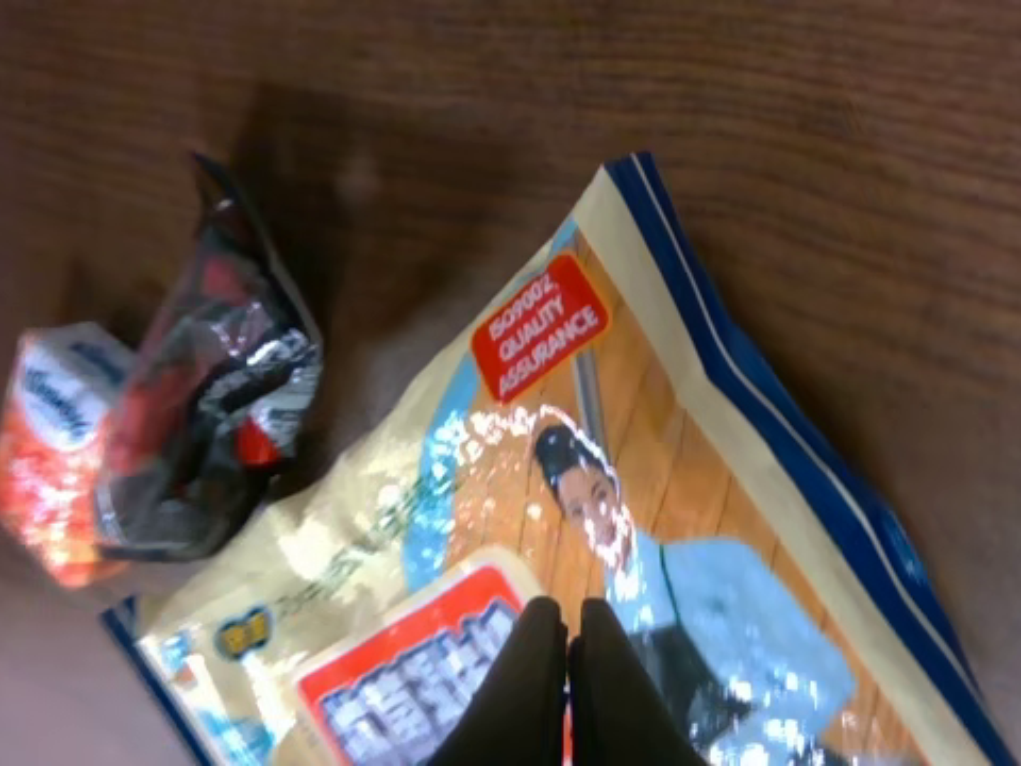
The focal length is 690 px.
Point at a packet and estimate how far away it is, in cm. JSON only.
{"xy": [71, 369], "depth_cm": 21.6}
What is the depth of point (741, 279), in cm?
15.0
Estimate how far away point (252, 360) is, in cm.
18.1
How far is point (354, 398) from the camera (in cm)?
20.1
